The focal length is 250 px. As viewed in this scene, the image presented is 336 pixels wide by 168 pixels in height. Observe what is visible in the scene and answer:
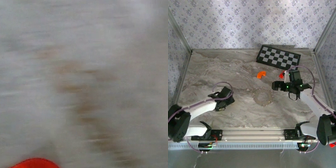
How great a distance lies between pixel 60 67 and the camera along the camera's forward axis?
3.76 inches

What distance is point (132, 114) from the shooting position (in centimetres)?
9.4

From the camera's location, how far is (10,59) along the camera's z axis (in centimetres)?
9.6

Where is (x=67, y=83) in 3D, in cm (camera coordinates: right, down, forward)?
(-0.6, 0.0, 9.5)

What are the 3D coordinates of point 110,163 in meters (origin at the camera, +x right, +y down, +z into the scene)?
(0.010, 0.031, 0.094)

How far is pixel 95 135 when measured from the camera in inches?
3.71

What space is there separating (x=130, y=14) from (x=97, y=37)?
0.050 feet

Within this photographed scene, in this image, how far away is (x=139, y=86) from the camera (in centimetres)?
9.4

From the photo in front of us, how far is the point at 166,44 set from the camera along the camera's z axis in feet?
0.309

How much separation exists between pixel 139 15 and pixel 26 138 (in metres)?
0.063

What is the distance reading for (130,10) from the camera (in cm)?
9.5

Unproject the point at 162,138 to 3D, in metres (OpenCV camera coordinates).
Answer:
(0.031, 0.021, 0.093)

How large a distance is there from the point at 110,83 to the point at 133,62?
0.012 metres

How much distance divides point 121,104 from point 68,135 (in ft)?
0.077

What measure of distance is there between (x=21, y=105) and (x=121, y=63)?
0.041 metres

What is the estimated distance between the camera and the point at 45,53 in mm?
96

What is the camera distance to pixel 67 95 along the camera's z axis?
95mm
